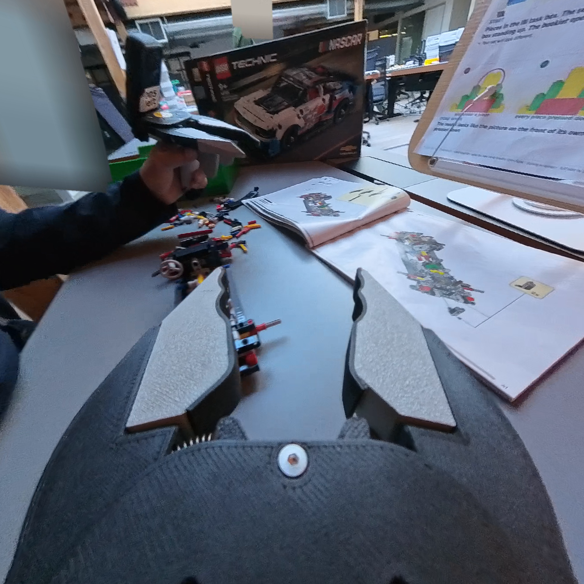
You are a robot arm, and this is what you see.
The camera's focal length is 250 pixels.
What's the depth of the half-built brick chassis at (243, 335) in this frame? 0.215 m
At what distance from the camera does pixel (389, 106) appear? 4.583 m
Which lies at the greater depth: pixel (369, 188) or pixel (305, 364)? Pixel (369, 188)
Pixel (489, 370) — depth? 0.182 m
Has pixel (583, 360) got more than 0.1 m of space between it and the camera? Yes
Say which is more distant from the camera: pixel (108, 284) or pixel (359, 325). Pixel (108, 284)
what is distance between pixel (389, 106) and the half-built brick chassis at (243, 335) 5.904 m
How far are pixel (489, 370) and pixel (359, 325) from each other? 0.158 m
